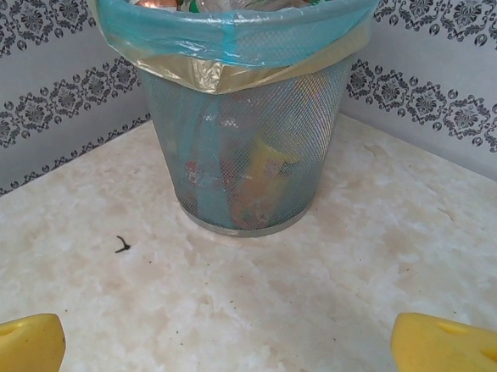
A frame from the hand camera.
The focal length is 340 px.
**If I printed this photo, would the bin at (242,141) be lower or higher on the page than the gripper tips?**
higher

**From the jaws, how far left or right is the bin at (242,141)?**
1.7 cm to the right

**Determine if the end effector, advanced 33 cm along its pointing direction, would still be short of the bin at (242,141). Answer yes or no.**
no

